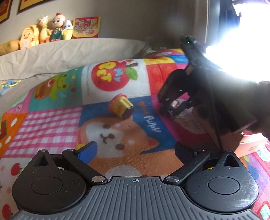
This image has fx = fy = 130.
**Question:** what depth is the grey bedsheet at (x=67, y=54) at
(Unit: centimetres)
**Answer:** 80.0 centimeters

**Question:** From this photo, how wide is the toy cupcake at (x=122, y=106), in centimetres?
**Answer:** 5.7 centimeters

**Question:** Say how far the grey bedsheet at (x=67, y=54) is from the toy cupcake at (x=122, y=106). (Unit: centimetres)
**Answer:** 83.8 centimeters

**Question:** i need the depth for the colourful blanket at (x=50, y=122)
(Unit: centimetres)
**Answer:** 26.5 centimeters

